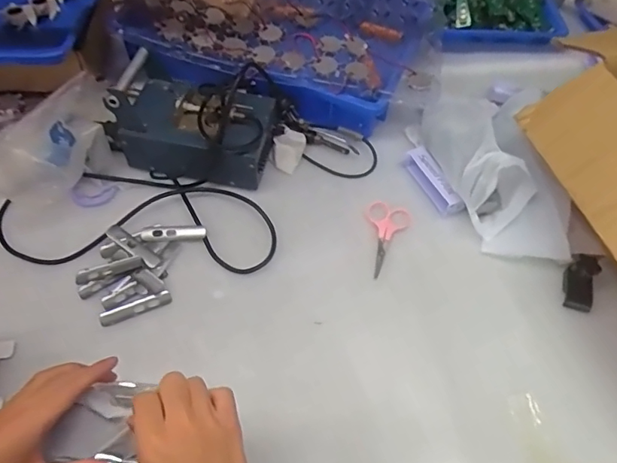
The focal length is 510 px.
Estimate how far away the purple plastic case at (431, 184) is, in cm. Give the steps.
Edge pixels: (410, 150), (455, 213)
Actual span ≈ 10.2 cm
Apparent span = √((455 − 410)² + (213 − 150)²) = 77 px
Depth = focal length × actual span / apparent span = 510 × 10.2 / 77 = 67.6 cm
